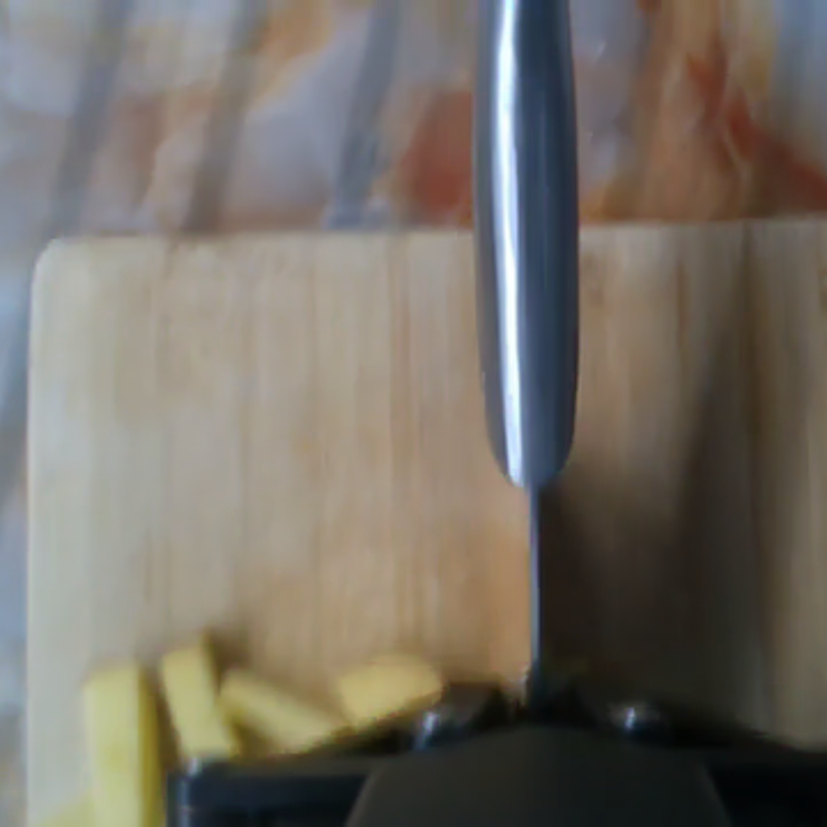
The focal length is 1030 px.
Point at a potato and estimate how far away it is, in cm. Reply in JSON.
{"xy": [120, 710], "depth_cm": 27.4}
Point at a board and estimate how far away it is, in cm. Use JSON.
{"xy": [279, 506], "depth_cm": 28.1}
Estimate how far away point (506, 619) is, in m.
0.282
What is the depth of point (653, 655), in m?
0.282
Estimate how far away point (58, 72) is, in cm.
30.8
